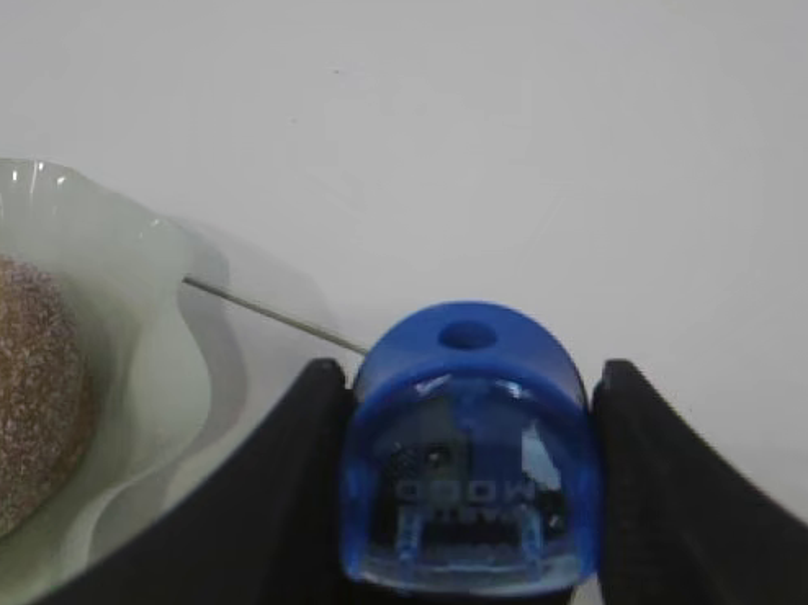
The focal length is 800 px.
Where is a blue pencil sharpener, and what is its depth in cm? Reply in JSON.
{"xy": [471, 470], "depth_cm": 10.4}
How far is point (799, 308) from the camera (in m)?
0.349
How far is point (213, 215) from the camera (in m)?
0.383
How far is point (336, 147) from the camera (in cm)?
41.9
